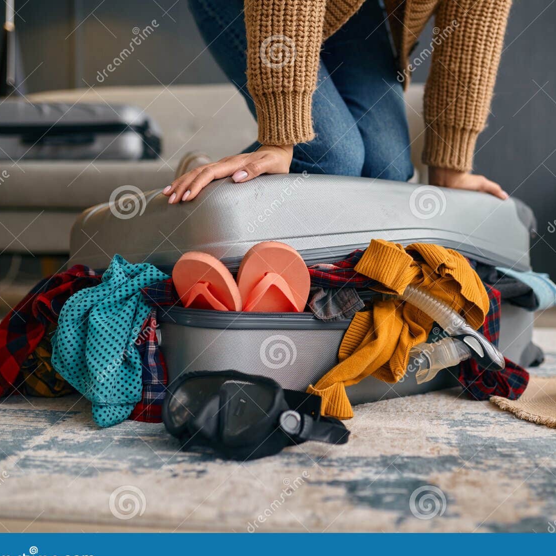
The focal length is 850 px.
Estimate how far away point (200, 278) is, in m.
1.160
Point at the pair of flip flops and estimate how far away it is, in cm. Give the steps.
Pixel: (251, 284)
Edges: (172, 281), (309, 280)
Span in pixels = √((309 − 172)² + (281 − 280)²) = 137 px
Real span ≈ 18.8 cm
Depth = focal length × real span / span in pixels = 850 × 18.8 / 137 = 116.6 cm
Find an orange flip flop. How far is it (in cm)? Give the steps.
Pixel: (273, 279)
Edges: (245, 253), (304, 308)
Span in pixels = √((304 − 245)² + (308 − 253)²) = 81 px
Real span ≈ 11.1 cm
Depth = focal length × real span / span in pixels = 850 × 11.1 / 81 = 116.5 cm
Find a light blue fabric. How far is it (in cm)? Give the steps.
Pixel: (106, 340)
Edges: (95, 421), (119, 256)
Span in pixels = √((119 − 95)² + (421 − 256)²) = 167 px
Real span ≈ 23.5 cm
Depth = focal length × real span / span in pixels = 850 × 23.5 / 167 = 119.6 cm
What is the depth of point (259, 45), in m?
1.242
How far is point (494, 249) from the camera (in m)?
1.505
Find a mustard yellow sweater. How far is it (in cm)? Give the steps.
Pixel: (398, 318)
Edges: (323, 414), (454, 250)
Span in pixels = √((454 − 323)² + (414 − 250)²) = 210 px
Real span ≈ 30.4 cm
Depth = focal length × real span / span in pixels = 850 × 30.4 / 210 = 123.0 cm
